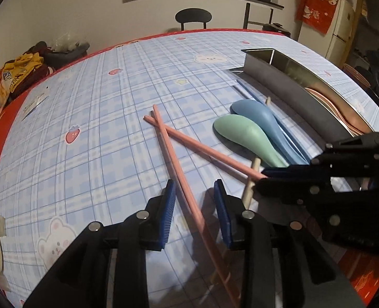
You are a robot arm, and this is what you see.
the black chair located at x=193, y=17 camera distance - 77.8 cm
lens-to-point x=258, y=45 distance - 34.7 cm
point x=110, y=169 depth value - 14.2 cm
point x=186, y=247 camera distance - 10.5 cm
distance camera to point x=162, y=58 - 28.0 cm
